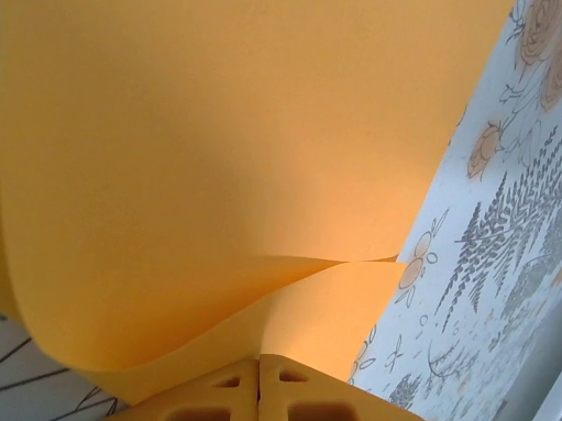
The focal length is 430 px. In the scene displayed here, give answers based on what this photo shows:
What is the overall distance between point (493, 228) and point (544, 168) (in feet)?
0.151

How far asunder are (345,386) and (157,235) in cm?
4.3

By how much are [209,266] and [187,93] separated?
0.093ft

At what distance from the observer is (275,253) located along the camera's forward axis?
0.081 meters

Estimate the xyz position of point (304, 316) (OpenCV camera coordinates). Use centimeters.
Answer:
(0.5, 2.4, 9.8)

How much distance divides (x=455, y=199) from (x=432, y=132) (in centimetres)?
3.9

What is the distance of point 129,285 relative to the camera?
59mm

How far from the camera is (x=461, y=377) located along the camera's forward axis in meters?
0.288

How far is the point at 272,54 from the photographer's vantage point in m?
0.062

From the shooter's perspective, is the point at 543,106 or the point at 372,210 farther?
the point at 543,106

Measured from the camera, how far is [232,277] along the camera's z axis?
7.5 cm

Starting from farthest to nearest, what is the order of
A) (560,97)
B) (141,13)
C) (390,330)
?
(560,97) → (390,330) → (141,13)

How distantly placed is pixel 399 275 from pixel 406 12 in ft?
0.248

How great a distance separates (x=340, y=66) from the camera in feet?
0.243

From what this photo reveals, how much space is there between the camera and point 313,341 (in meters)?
0.108

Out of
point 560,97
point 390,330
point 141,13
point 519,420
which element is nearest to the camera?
point 141,13

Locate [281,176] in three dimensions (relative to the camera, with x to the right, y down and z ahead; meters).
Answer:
(0.000, -0.006, 0.074)

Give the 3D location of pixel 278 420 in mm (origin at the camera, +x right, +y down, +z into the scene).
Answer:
(0, 32, 64)

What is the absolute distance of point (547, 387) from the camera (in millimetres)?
639

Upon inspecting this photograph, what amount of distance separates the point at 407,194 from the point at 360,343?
49 millimetres

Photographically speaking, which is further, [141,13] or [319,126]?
[319,126]

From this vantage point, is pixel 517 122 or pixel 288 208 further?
pixel 517 122

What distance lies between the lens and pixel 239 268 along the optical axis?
7.5 centimetres
